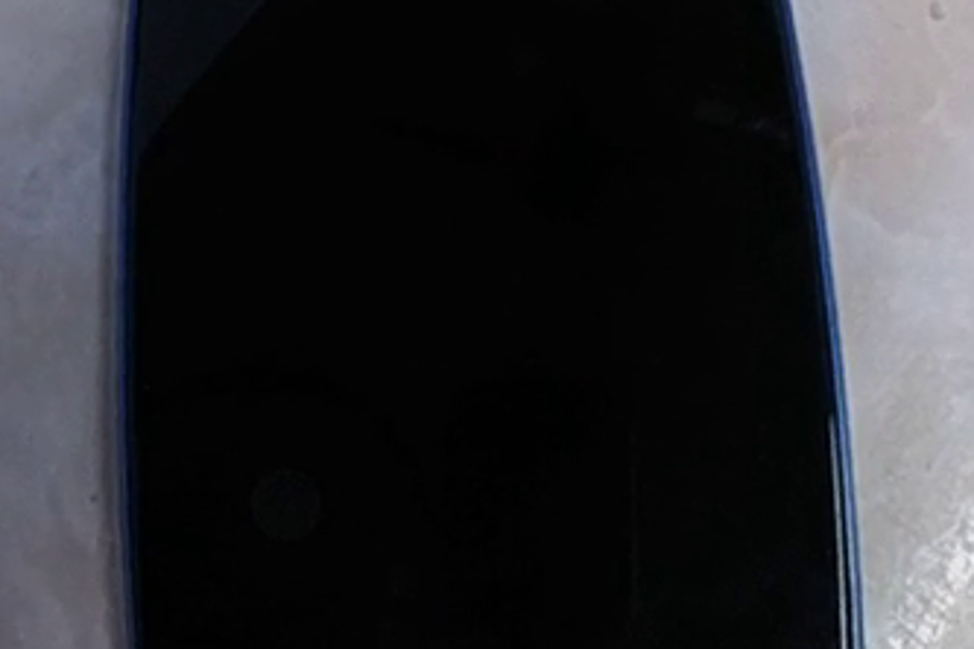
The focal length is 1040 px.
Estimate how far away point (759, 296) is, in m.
0.10
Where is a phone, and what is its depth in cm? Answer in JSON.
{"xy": [495, 524], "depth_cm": 9.7}
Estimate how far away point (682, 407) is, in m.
0.10
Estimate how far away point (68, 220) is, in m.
0.11
